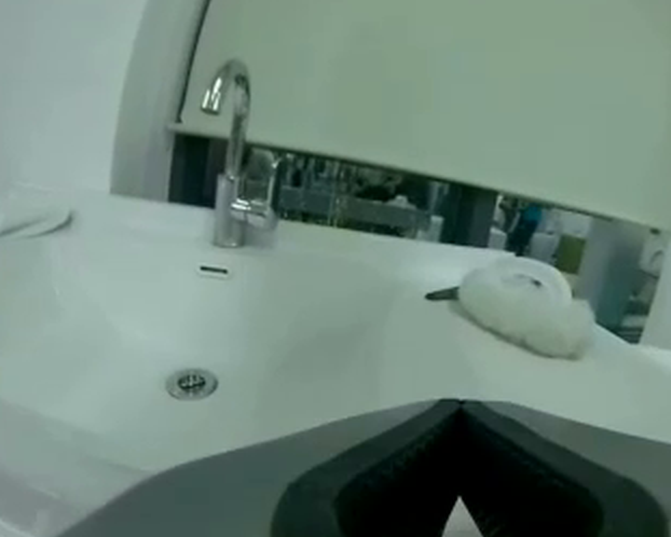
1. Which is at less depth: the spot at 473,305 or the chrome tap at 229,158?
spot at 473,305
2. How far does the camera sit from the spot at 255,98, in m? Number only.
0.692
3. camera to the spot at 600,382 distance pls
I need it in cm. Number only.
23.4
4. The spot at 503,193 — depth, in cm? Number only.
72.3
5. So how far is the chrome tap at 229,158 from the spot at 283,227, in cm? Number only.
14.8
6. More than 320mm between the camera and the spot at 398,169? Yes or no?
Yes.
